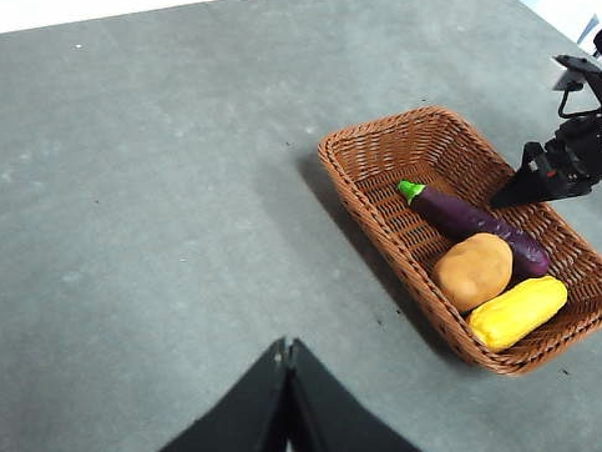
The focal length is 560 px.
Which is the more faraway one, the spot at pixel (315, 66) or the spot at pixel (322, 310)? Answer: The spot at pixel (315, 66).
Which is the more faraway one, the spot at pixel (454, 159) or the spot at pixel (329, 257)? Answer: The spot at pixel (454, 159).
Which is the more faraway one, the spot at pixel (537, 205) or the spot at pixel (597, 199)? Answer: The spot at pixel (597, 199).
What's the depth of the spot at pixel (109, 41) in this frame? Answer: 71.1 cm.
